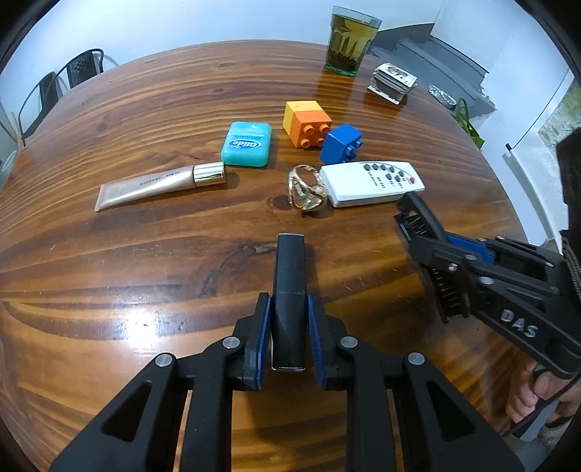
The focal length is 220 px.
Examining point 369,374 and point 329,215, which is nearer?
point 369,374

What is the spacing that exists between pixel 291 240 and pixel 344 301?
0.055m

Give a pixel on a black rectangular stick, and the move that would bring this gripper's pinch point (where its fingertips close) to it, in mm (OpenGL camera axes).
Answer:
(289, 271), offset (2, 19, 9)

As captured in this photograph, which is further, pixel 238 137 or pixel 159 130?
pixel 159 130

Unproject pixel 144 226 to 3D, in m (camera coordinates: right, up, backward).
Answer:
(-0.109, 0.013, -0.147)

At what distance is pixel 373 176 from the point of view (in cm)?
17.5

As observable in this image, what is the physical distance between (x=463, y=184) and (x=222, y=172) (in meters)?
0.302

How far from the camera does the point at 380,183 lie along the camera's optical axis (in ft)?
0.570

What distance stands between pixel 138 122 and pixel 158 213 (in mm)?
155

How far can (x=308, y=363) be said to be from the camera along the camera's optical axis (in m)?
0.122

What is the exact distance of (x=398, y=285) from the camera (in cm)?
15.3

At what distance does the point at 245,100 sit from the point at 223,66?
0.457 feet

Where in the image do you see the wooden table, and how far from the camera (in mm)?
(145, 261), 136 mm

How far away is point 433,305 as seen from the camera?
0.149 meters

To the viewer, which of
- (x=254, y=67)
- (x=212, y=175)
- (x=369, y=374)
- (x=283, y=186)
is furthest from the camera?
(x=254, y=67)

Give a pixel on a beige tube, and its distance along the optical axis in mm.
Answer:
(160,183), 150 mm

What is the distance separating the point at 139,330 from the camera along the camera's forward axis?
11.6 centimetres

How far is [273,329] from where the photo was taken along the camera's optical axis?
0.106m

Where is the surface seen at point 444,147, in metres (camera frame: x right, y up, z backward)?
(0.247, 0.150, -0.259)

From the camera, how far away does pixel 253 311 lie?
0.133 metres
